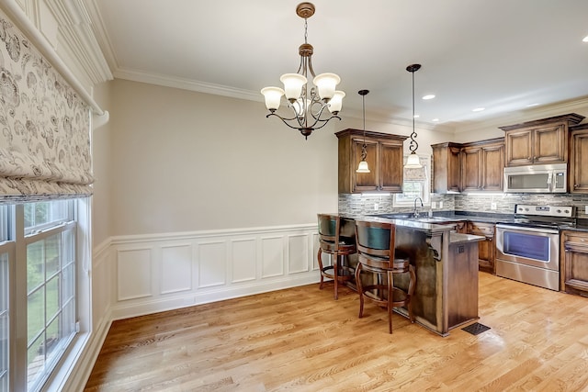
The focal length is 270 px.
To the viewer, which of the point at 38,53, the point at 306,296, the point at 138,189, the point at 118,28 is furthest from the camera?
the point at 306,296

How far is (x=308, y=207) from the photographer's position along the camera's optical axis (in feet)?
13.7

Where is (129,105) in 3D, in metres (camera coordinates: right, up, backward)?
(-1.90, 1.05, -3.07)

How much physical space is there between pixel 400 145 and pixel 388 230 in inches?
103

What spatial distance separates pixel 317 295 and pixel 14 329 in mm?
3037

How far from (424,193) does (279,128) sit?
3.46 metres

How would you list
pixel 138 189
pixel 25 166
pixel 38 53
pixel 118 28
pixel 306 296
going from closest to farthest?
pixel 25 166 < pixel 38 53 < pixel 118 28 < pixel 138 189 < pixel 306 296

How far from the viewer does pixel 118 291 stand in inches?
119

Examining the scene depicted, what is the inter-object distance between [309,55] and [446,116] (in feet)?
13.1

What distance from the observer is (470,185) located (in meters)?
5.32

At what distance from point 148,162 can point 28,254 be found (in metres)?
1.86

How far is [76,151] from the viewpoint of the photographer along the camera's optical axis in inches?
69.7

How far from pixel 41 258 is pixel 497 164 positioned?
6.31 metres

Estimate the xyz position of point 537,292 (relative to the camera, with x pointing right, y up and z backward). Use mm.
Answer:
(3462, -1369, -3770)

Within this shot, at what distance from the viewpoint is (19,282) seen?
4.37 feet

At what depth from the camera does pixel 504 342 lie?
250 cm

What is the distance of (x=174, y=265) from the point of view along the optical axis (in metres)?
3.30

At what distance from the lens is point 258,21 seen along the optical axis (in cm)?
217

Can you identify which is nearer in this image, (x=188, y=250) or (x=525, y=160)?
(x=188, y=250)

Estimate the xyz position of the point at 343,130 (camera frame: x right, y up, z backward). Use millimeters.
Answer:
(788, 1046, -4258)

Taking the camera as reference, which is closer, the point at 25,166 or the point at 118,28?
the point at 25,166

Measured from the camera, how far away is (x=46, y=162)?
128 centimetres

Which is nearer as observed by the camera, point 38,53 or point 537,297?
point 38,53
